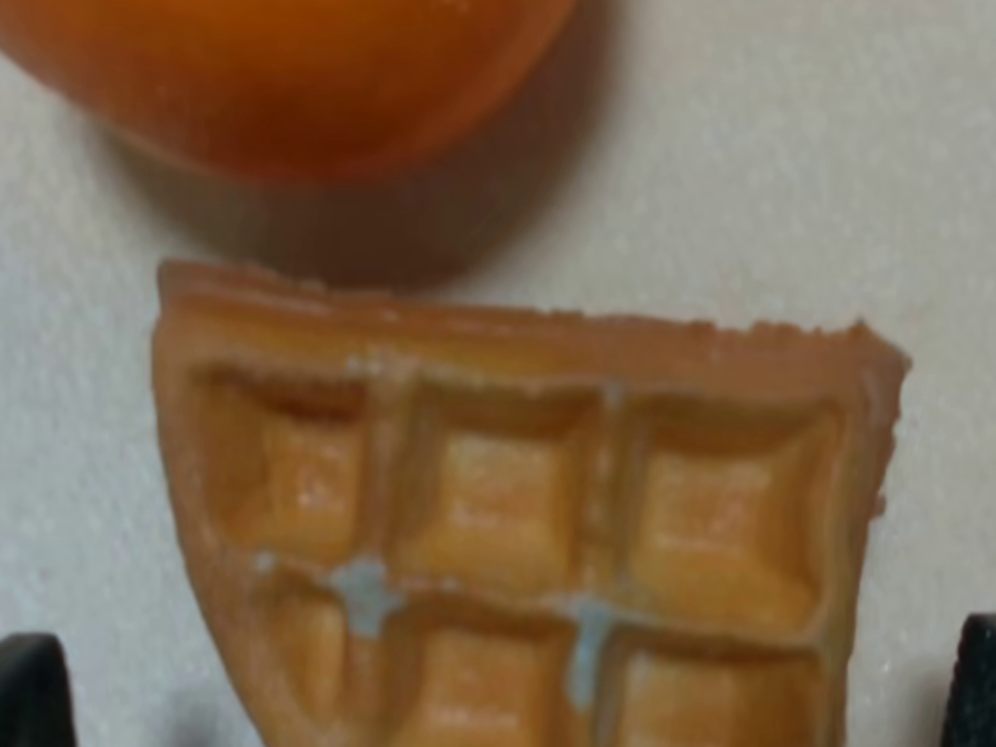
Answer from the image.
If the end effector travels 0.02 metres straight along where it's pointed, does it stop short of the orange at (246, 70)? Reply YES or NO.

NO

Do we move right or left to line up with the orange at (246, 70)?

Left

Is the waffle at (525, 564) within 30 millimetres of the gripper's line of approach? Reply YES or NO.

YES

